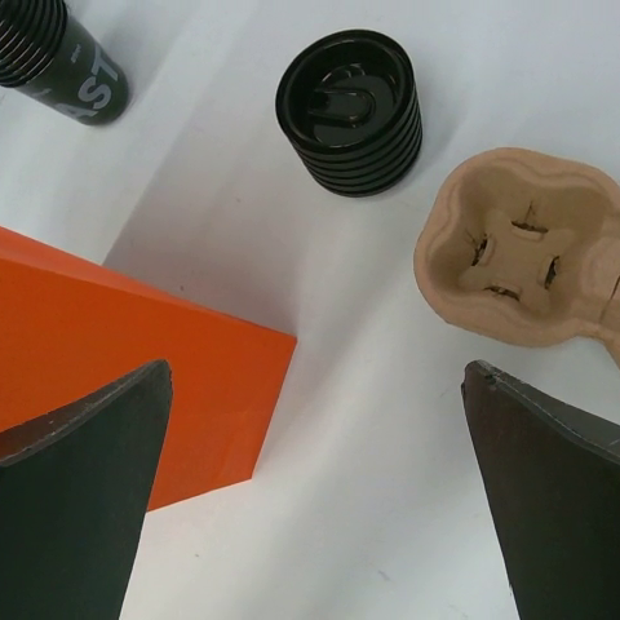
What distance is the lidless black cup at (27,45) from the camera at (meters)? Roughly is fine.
0.37 meters
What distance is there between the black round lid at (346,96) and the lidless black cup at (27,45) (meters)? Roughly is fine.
0.25 meters
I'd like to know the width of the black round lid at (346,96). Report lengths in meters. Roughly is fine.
0.09 meters
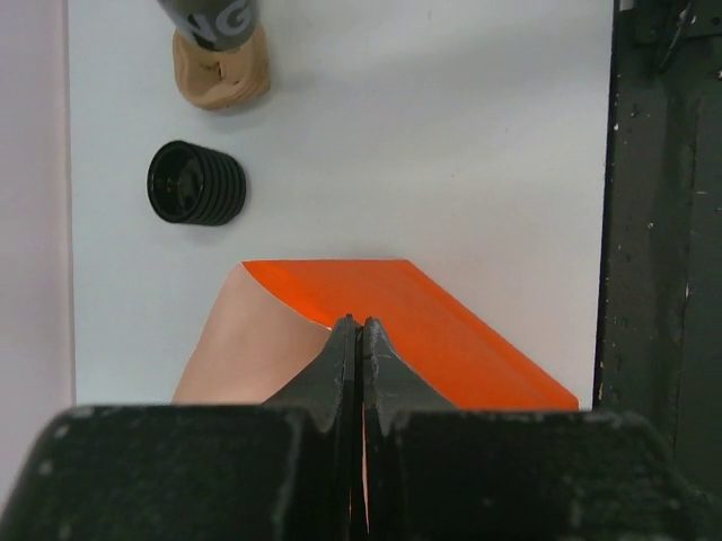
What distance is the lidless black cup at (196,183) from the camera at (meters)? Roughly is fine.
0.49 meters
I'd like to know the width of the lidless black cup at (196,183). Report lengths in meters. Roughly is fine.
0.11 meters
